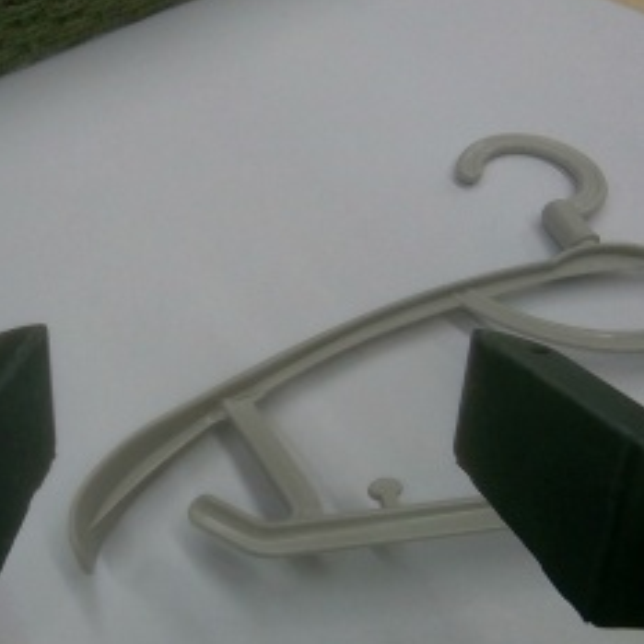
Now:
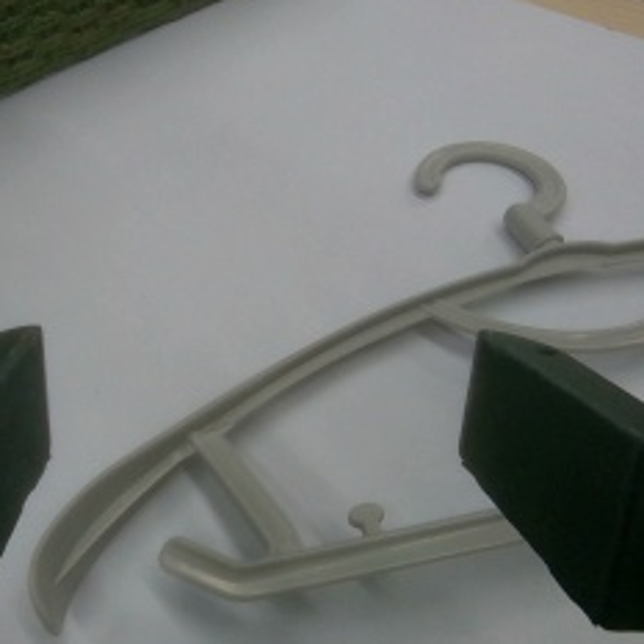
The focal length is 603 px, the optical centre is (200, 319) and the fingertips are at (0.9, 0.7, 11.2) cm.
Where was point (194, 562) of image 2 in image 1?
[221, 518]
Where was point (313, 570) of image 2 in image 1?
[331, 535]
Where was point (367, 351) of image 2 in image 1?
[395, 335]
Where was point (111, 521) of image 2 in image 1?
[145, 475]
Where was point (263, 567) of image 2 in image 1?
[285, 529]
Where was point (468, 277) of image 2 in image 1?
[500, 270]
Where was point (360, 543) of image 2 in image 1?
[377, 514]
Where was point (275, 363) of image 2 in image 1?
[306, 339]
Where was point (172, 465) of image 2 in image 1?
[204, 428]
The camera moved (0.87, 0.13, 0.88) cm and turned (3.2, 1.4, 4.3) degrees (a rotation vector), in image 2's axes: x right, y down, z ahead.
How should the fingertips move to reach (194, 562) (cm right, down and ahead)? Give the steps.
Same point in image 1: (221, 518)
Lens distortion: small
Corrected for the turn = (221, 518) rotated by (-3.2, -1.4, -4.3) degrees = (223, 554)
Shift in x = 223 - 194 = 29 px
Pixels from centre = 223 - 200 = 23 px
Depth = (focal length * move right - pixels from centre * move ahead) / shift = (603 * 0.87 - 23 * 0.88) / 29 = (524.61 - 20.24) / 29 = 504.37 / 29 = 17.4 cm
Right of the camera = (x - centre x) * depth / focal length = (194 - 200) * 17.4 / 603 = -0.2 cm
Down from the camera = (y - centre y) * depth / focal length = (562 - 319) * 17.4 / 603 = 7.0 cm
From the fingertips = (right, down, depth) - fingertips = (-0.2, 7.0, 17.4) - (0.9, 0.7, 11.2) = (-1.1, 6.3, 6.2) cm
Between the fingers? no
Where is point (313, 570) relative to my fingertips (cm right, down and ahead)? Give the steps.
Same point in image 1: (331, 535)
Lens distortion: small
Corrected for the turn = (331, 535) rotated by (-3.2, -1.4, -4.3) degrees = (336, 562)
Shift in x = 336 - 313 = 23 px
Pixels from centre = 336 - 200 = 136 px
Depth = (focal length * move right - pixels from centre * move ahead) / shift = (603 * 0.87 - 136 * 0.88) / 23 = (524.61 - 119.68) / 23 = 404.93 / 23 = 17.6 cm
Right of the camera = (x - centre x) * depth / focal length = (313 - 200) * 17.6 / 603 = 3.3 cm
Down from the camera = (y - centre y) * depth / focal length = (570 - 319) * 17.6 / 603 = 7.3 cm
From the fingertips = (right, down, depth) - fingertips = (3.3, 7.3, 17.6) - (0.9, 0.7, 11.2) = (2.4, 6.6, 6.4) cm
Between the fingers? no
